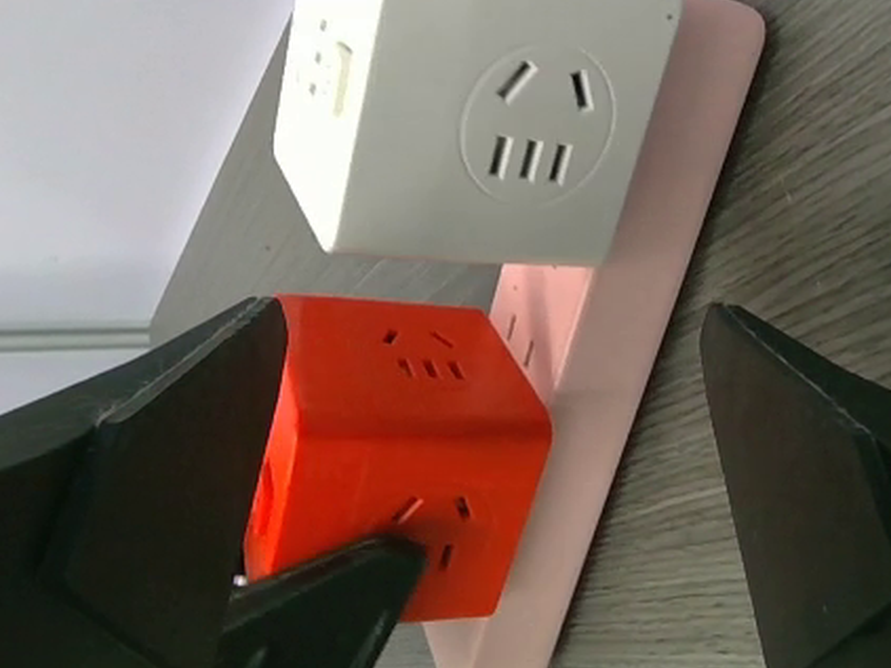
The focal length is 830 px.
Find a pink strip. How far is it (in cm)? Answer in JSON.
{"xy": [639, 325], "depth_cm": 19.4}
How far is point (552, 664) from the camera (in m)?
0.24
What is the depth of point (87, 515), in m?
0.08
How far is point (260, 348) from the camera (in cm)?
13.6
